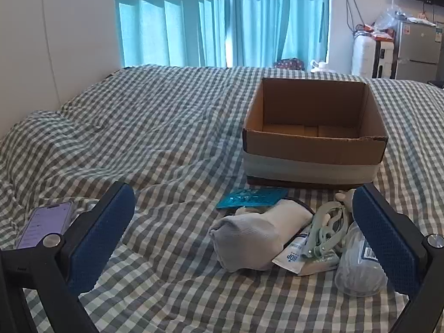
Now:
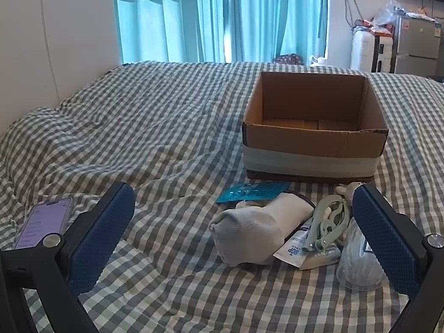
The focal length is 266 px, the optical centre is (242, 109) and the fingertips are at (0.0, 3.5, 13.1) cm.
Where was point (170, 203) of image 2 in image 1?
[170, 208]
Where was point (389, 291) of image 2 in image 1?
[386, 298]
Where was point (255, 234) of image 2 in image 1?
[255, 240]
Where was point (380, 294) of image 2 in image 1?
[377, 301]
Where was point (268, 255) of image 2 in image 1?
[267, 261]
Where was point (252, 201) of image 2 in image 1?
[252, 207]
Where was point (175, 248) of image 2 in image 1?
[175, 253]
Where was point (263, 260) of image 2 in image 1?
[262, 266]
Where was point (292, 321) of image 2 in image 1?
[290, 326]
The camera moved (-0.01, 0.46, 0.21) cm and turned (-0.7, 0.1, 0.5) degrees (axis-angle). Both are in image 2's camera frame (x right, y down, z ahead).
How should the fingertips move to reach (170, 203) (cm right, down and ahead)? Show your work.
Match in image 1: (170, 208)
Lens distortion: too large to triangulate
Depth ≈ 34.9 cm
Right of the camera ≈ -10.2 cm
Down from the camera ≈ 13.4 cm
Offset = (right, down, depth) - fingertips = (-10.2, 13.4, 34.9) - (0.0, 3.5, 13.1) = (-10.2, 9.9, 21.8) cm
Between the fingers? no
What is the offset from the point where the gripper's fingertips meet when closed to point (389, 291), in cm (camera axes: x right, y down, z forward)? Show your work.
Match in image 1: (386, 298)
Lens distortion: too large to triangulate
Depth ≈ 20.2 cm
Right of the camera ≈ 15.8 cm
Down from the camera ≈ 19.7 cm
Offset = (right, down, depth) - fingertips = (15.8, 19.7, 20.2) - (0.0, 3.5, 13.1) = (15.8, 16.2, 7.1) cm
Between the fingers? no
